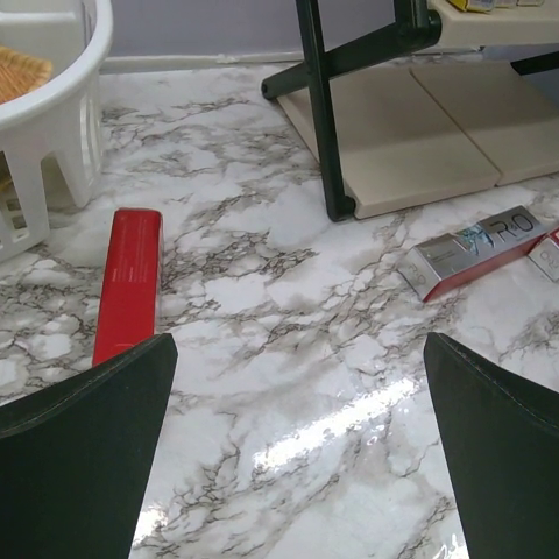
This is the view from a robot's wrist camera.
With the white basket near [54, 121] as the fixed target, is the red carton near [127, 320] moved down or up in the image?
up

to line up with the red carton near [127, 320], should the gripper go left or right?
left

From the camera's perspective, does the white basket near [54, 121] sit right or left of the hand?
left

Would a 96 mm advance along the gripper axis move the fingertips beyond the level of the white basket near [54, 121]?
no

